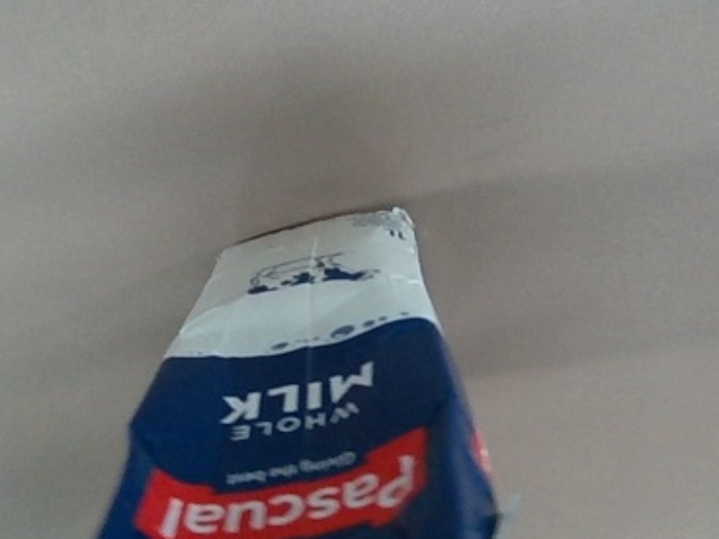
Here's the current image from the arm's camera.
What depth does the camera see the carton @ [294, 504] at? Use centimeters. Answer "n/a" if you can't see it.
12.4 cm
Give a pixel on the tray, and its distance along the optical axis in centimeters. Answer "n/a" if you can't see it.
n/a
